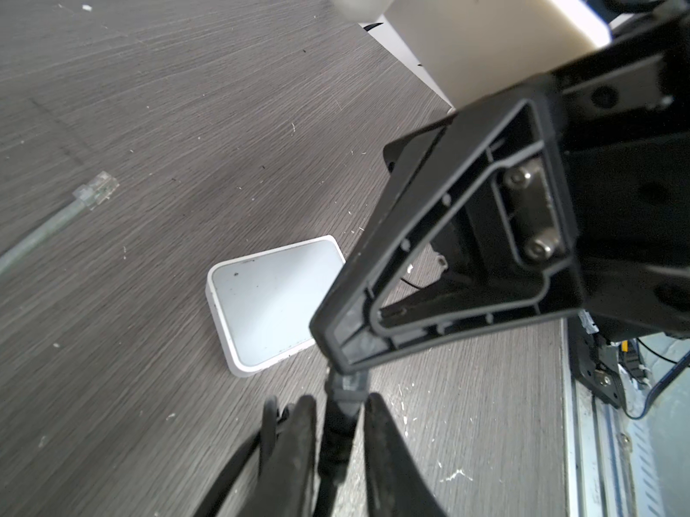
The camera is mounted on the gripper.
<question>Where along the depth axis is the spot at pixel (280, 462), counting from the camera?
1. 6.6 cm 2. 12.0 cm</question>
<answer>1.</answer>
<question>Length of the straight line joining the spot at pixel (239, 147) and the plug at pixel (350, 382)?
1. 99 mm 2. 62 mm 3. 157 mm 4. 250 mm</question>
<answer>4.</answer>
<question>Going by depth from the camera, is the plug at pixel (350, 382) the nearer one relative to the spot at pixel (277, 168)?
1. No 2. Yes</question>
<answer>2.</answer>
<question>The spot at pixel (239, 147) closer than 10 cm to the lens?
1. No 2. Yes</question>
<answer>1.</answer>
